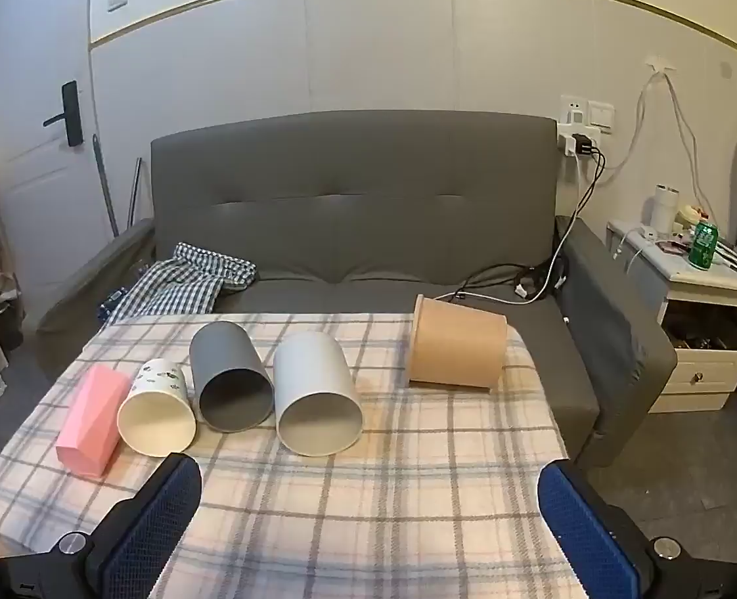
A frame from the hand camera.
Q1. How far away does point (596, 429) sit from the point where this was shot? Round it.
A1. Approximately 65 cm

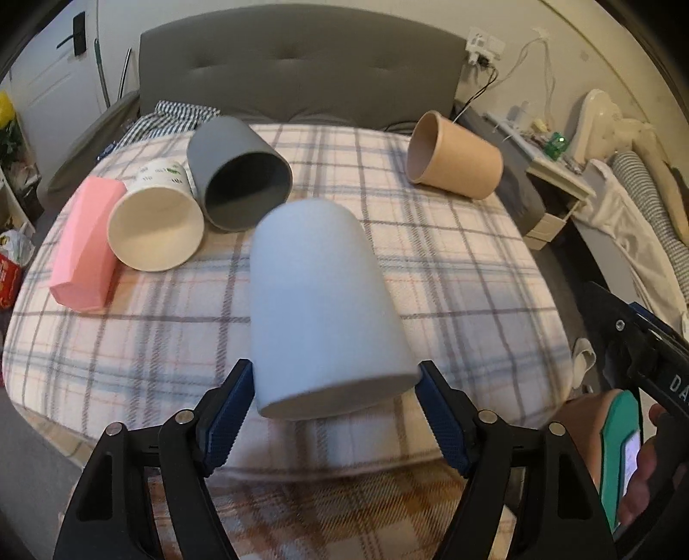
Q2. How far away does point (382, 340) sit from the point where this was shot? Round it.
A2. Approximately 9 cm

